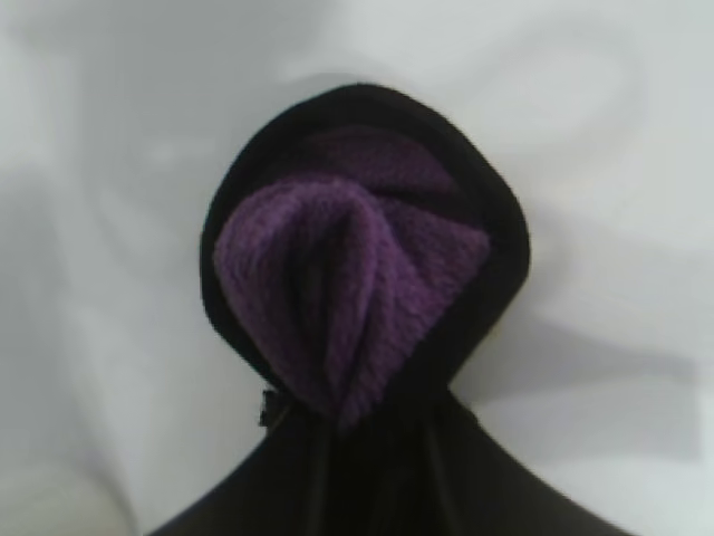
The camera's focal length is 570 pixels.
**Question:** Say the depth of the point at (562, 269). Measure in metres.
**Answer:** Close to 0.130 metres.

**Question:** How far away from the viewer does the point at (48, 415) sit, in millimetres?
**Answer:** It's about 151 millimetres away.

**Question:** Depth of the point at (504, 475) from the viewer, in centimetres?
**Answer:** About 7.6 centimetres.

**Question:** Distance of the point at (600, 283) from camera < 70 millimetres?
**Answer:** No

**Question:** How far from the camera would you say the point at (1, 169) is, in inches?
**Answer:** Close to 6.0 inches.

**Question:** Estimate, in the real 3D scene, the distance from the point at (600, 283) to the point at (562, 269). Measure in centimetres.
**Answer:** ~0.9 centimetres

